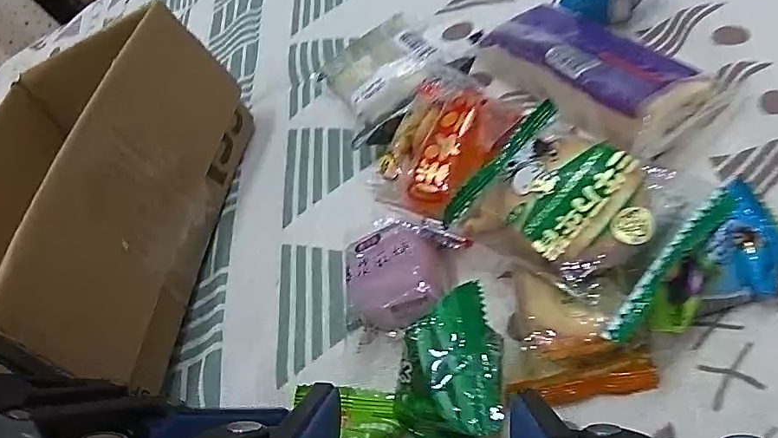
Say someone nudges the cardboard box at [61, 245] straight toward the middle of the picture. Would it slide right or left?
right
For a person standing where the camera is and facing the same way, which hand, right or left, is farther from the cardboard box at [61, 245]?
right
